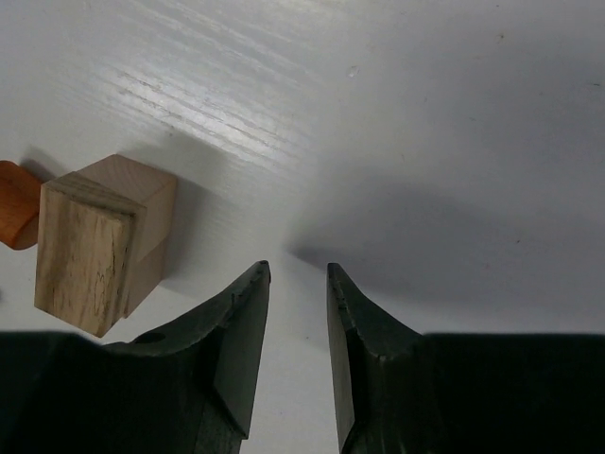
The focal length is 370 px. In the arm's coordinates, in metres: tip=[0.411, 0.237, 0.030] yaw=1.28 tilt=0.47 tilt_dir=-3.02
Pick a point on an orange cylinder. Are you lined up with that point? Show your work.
Orange cylinder: pixel (20, 186)
Where the gripper would land: (304, 253)
Offset right in the image ≈ -0.120 m
Offset up in the image ≈ 0.029 m
Image right, in the arm's axes = (cos(yaw), sin(yaw)) = (cos(1.28), sin(1.28)) = (0.287, 0.958)
Image up, in the arm's axes = (-sin(yaw), cos(yaw)) = (-0.958, 0.287)
Move = offset right · image right + offset up · image up = -0.120 · (0.287, 0.958) + 0.029 · (-0.958, 0.287) = (-0.062, -0.107) m
Target = tip + move = (0.411, 0.237) + (-0.062, -0.107) = (0.349, 0.130) m
Distance to move = √((-0.062)² + (-0.107)²) = 0.124 m
Lined up (within 0.02 m)? 0.124 ≥ 0.02, so no
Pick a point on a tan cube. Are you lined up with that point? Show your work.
Tan cube: pixel (106, 213)
Where the gripper would land: (304, 253)
Offset right in the image ≈ -0.058 m
Offset up in the image ≈ 0.032 m
Image right, in the arm's axes = (cos(yaw), sin(yaw)) = (cos(1.28), sin(1.28)) = (0.287, 0.958)
Image up, in the arm's axes = (-sin(yaw), cos(yaw)) = (-0.958, 0.287)
Move = offset right · image right + offset up · image up = -0.058 · (0.287, 0.958) + 0.032 · (-0.958, 0.287) = (-0.047, -0.046) m
Target = tip + move = (0.411, 0.237) + (-0.047, -0.046) = (0.364, 0.191) m
Distance to move = √((-0.047)² + (-0.046)²) = 0.066 m
Lined up (within 0.02 m)? 0.066 ≥ 0.02, so no
